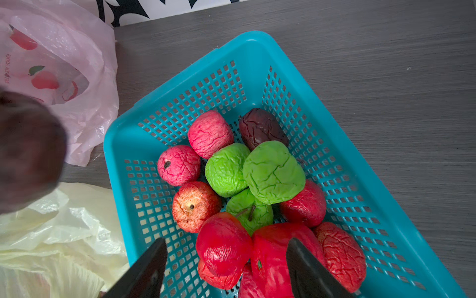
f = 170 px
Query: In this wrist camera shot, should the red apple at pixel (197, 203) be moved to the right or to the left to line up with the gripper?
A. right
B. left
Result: A. right
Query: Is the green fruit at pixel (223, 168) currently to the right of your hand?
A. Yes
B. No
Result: B. No
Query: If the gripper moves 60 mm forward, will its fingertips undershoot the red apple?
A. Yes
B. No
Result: A. Yes
